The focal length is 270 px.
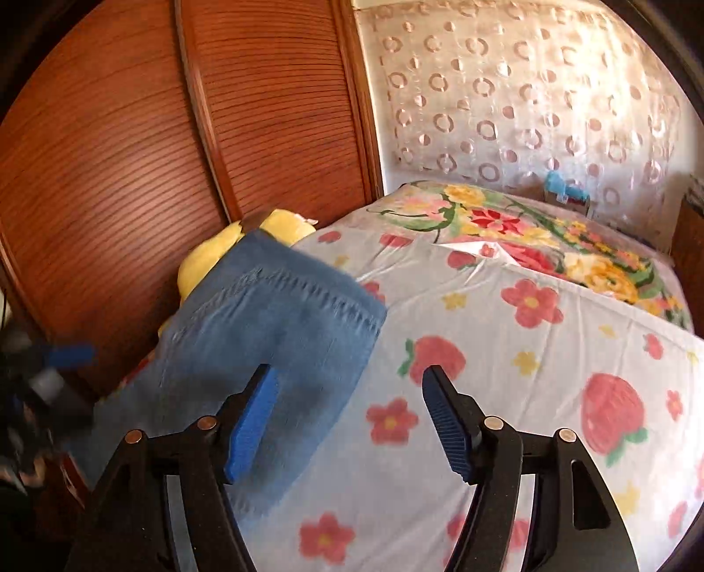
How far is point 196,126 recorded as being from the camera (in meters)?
0.56

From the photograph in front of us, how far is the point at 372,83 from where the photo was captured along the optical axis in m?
1.70

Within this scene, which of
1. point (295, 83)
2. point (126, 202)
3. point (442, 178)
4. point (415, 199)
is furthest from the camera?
point (442, 178)

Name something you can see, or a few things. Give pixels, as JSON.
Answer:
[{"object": "jeans", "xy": [273, 334]}]

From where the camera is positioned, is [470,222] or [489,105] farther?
[489,105]

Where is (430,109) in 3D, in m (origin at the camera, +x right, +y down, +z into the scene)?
(0.631, -1.460, 1.646)

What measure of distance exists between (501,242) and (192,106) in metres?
1.09

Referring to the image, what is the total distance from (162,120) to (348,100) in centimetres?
80.9

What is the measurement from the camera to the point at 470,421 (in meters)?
0.08

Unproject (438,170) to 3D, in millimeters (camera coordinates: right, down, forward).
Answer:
(735, -1079, 1957)

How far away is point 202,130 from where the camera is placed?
0.57m

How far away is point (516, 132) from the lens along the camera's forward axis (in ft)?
4.57

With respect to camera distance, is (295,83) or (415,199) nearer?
(295,83)

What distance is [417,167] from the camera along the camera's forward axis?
2.05 metres

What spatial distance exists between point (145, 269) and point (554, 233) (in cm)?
144.6

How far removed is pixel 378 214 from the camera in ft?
3.81

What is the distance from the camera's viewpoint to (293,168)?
2.932ft

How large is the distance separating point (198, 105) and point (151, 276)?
47.2 cm
